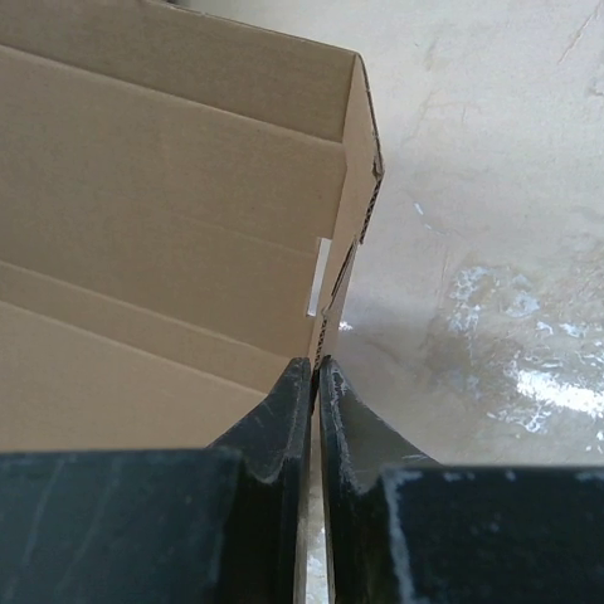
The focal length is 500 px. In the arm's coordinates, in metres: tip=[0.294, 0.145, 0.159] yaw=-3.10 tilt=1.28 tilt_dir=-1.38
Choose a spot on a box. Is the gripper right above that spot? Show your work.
Box: at (137, 169)
Spot straight below the gripper: (432, 428)
Offset right in the image ≈ -0.066 m
Offset up in the image ≈ 0.080 m
Image right, in the arm's axes = (cos(yaw), sin(yaw)) = (cos(-3.10), sin(-3.10)) = (-0.999, -0.042)
Image up, in the arm's axes = (-sin(yaw), cos(yaw)) = (0.042, -0.999)
Move = offset right * image right + offset up * image up = -0.066 * (-0.999, -0.042) + 0.080 * (0.042, -0.999) = (0.069, -0.077) m
Target = tip + move = (0.294, 0.145) + (0.069, -0.077) = (0.363, 0.068) m
Length of the move = sqrt(0.069^2 + (-0.077)^2) = 0.103 m
Lined up (within 0.02 m)? 0.103 >= 0.02, so no
